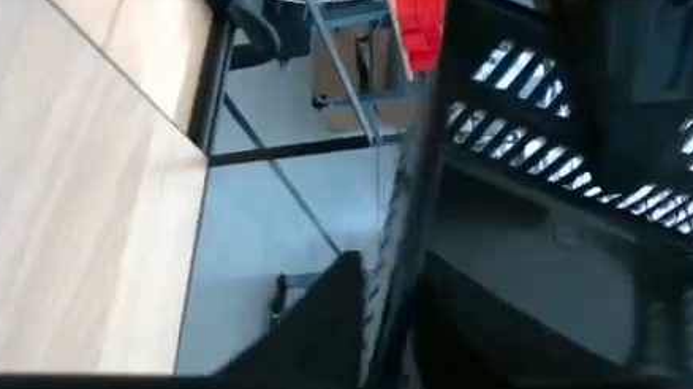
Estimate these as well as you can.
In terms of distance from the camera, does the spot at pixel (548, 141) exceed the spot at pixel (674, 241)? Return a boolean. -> False
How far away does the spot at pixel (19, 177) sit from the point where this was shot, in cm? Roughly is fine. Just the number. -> 23
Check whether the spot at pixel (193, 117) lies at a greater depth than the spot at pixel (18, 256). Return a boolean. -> True
